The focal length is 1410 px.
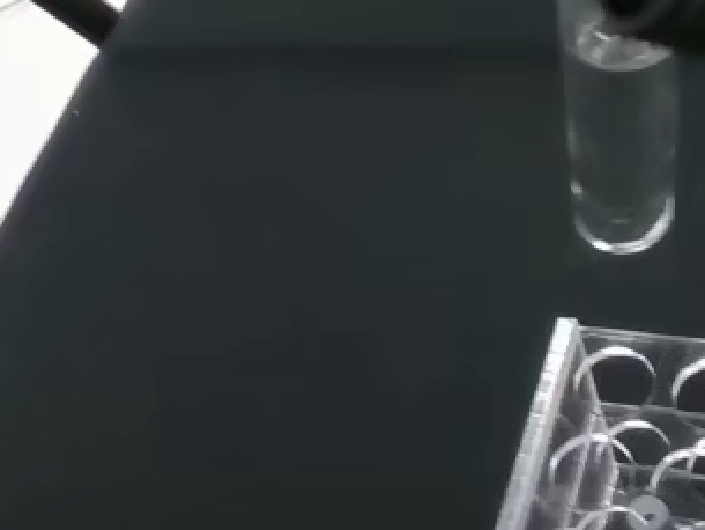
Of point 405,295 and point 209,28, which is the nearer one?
point 405,295

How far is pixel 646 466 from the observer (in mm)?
389

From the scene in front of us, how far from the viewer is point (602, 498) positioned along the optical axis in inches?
15.00

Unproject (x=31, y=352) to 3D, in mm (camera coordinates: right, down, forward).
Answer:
(-107, 29, 485)

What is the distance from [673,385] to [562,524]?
0.076m

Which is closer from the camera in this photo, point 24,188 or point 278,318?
point 278,318

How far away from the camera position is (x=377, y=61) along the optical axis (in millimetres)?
527

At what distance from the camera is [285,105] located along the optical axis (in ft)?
1.726

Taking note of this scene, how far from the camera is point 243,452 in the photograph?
0.435m

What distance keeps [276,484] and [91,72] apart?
8.57 inches

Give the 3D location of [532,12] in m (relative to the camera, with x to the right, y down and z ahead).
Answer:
(0.067, -0.094, 0.520)

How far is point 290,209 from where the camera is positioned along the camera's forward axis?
49.2 cm

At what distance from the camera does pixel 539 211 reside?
460mm

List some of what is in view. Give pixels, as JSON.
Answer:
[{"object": "test tube", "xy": [620, 137]}]

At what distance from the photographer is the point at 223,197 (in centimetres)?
50.4

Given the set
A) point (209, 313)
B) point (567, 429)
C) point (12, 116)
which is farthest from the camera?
point (12, 116)

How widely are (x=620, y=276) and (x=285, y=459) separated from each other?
0.383 feet

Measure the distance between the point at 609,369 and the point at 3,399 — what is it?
199 mm
